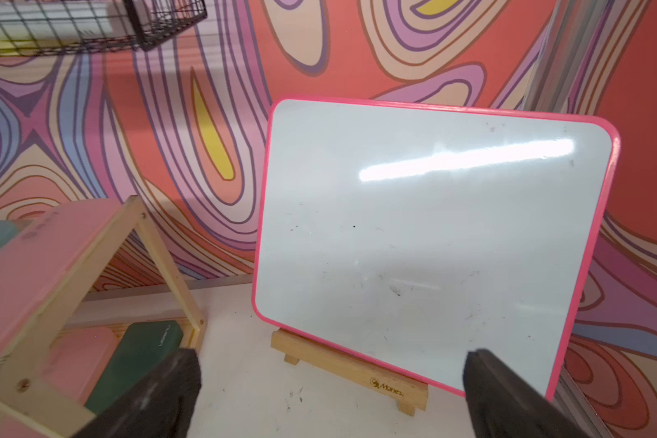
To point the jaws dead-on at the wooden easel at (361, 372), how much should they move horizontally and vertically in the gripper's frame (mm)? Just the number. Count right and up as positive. (28, -210)
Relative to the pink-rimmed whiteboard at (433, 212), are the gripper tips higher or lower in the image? lower
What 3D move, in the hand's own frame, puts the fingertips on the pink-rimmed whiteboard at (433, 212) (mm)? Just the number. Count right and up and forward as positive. (101, -47, 199)
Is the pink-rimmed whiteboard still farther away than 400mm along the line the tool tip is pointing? no
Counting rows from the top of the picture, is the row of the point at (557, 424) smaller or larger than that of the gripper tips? larger
